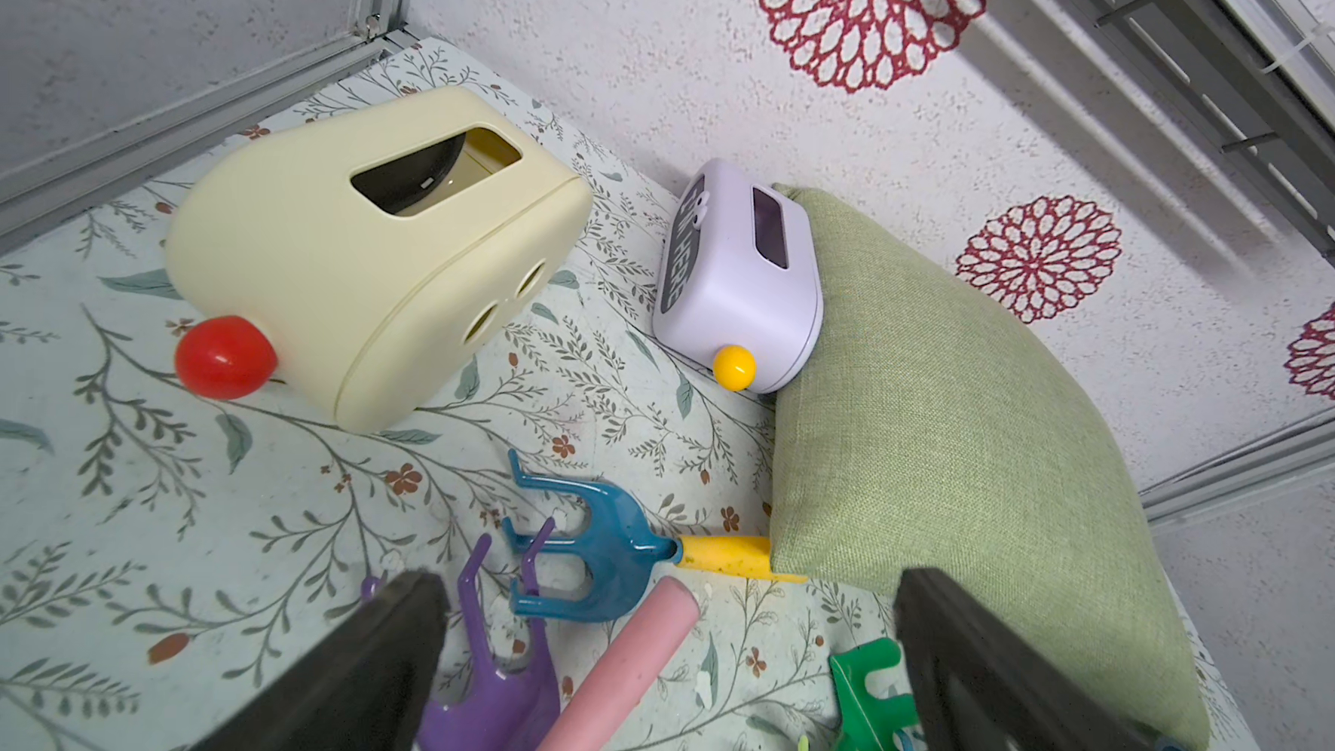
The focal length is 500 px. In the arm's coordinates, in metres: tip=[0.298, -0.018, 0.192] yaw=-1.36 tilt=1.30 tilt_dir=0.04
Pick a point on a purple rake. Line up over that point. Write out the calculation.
Purple rake: at (497, 706)
Spot straight below the gripper: (455, 726)
Gap right in the picture ≈ 0.017 m
Gap up in the picture ≈ 0.008 m
Picture right, in the arm's axes = (cos(yaw), sin(yaw)) = (cos(-1.36), sin(-1.36)) = (0.209, -0.978)
Picture up, in the arm's axes = (-sin(yaw), cos(yaw)) = (0.978, 0.209)
Move = gap right × picture right + gap up × picture up = 0.017 × (0.209, -0.978) + 0.008 × (0.978, 0.209) = (0.011, -0.015) m
Target = tip + move = (0.298, -0.018) + (0.011, -0.015) = (0.309, -0.033) m
Length of the move = √(0.011² + (-0.015)²) = 0.019 m
Lined up before the move (within 0.02 m)? 0.019 < 0.02, so yes
